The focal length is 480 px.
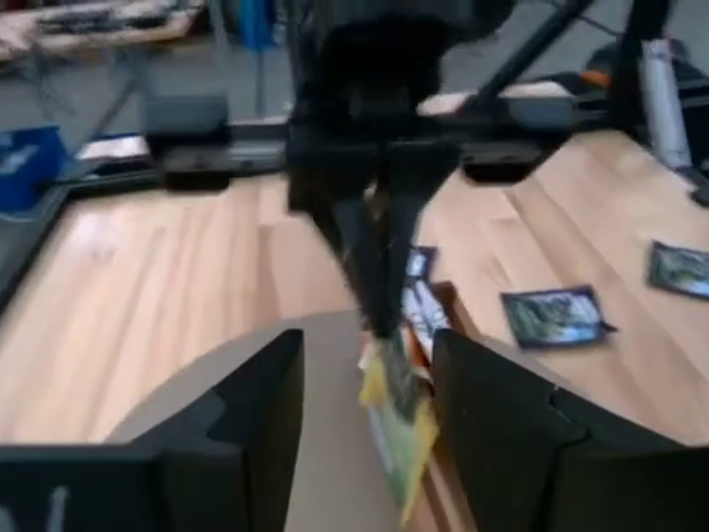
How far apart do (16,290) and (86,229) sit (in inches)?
4.22

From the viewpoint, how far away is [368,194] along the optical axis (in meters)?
0.190

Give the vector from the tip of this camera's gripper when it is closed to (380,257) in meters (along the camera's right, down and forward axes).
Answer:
(0.006, -0.023, 0.075)

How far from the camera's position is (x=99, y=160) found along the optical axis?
643mm

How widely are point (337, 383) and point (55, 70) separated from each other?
4131 mm

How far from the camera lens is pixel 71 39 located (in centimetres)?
155.8

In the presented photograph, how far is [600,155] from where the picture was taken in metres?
0.597

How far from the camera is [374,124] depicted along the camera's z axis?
19.0cm

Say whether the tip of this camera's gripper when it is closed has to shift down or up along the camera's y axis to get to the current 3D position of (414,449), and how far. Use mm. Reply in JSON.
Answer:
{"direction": "down", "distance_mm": 43}

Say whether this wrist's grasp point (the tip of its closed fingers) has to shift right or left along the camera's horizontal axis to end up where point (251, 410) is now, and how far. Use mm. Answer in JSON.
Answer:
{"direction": "left", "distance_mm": 19}

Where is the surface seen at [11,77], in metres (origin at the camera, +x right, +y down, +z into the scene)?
(-2.551, -1.401, 3.392)

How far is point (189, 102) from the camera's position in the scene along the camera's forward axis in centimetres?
17.6

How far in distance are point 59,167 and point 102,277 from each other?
2425mm

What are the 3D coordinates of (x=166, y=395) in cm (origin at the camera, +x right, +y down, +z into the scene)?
(-14.4, 9.9, 35.6)

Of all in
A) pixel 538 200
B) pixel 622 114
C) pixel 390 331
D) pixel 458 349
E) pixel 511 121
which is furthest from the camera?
pixel 622 114

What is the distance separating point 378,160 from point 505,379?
5.13 inches

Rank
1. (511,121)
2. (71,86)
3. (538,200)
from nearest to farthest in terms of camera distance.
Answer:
(511,121) < (538,200) < (71,86)

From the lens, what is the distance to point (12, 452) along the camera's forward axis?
0.111 ft

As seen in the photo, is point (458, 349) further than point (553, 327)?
No

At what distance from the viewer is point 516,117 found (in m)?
0.210

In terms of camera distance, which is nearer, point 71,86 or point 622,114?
point 622,114

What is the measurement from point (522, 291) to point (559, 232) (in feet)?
0.327

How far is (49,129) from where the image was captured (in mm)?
2481

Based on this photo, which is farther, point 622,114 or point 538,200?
point 622,114

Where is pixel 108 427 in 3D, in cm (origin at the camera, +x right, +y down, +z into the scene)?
(-18.0, 11.8, 33.7)

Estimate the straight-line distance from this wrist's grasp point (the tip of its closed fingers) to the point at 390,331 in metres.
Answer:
0.073

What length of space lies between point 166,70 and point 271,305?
3547 millimetres
